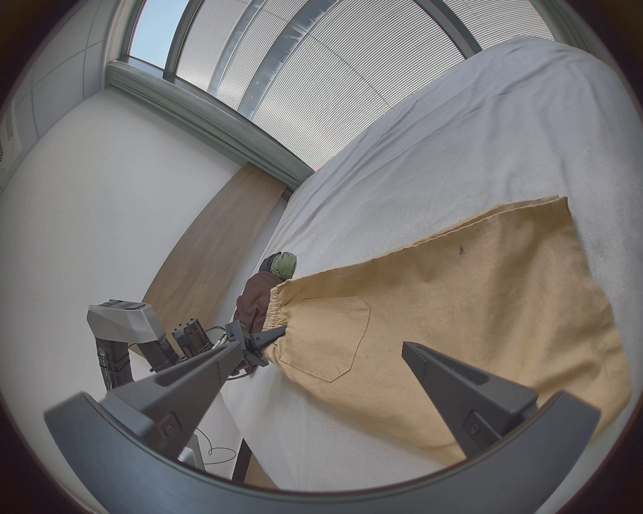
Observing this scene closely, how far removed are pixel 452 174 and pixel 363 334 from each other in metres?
0.296

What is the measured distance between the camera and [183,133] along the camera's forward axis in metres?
1.014

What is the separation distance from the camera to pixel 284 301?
0.332 m

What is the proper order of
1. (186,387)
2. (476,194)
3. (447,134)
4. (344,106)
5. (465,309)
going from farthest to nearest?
(344,106)
(447,134)
(476,194)
(465,309)
(186,387)

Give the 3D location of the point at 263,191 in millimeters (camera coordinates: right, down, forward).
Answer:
(-449, -510, 1256)

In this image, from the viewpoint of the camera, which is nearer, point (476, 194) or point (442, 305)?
point (442, 305)

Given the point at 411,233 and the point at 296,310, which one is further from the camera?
the point at 296,310

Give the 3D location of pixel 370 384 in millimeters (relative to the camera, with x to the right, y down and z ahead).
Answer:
(50, 129, 149)

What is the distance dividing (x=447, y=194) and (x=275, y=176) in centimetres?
136.2

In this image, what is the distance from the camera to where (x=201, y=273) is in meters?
0.847

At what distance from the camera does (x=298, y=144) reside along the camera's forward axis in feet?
3.844

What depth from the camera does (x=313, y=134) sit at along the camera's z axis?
108.6 centimetres

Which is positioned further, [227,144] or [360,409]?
[227,144]

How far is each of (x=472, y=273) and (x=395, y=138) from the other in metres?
0.553

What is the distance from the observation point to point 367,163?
0.542 metres

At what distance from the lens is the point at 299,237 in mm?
673

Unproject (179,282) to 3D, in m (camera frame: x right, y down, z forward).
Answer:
(-0.758, 0.134, 0.766)

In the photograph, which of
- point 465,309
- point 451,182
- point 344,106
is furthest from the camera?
point 344,106

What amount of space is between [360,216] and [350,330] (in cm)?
27.9

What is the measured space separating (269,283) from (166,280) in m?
0.668

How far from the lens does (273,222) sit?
125.3 centimetres

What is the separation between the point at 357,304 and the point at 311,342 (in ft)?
0.282

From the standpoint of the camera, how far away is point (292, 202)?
118.3 cm
